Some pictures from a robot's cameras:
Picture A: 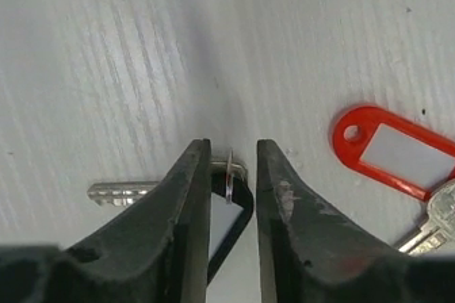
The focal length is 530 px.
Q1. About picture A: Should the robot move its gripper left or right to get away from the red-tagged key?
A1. left

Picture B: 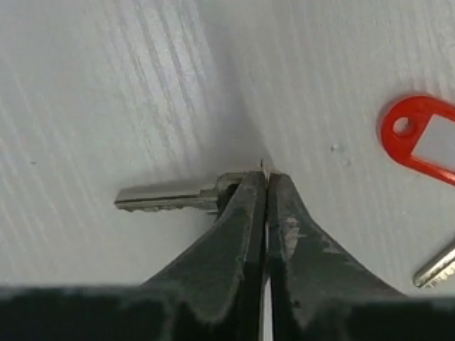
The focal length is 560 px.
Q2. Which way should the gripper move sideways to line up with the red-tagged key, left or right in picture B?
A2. right

